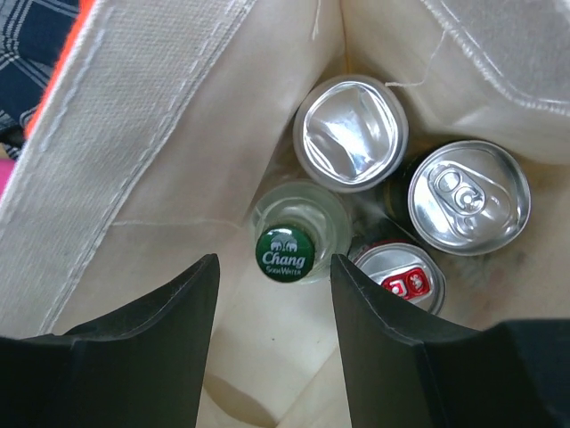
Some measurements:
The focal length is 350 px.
If you stood in front of the camera looking at it, would the bag @ [173, 100] be on your left?
no
Does the part of the bag @ [173, 100] fall inside the right half of the frame?
no
If a horizontal line swept up the image from its bottom edge, which would it touch first, the beverage can @ [351, 122] or the green cap @ [283, 249]?
the green cap
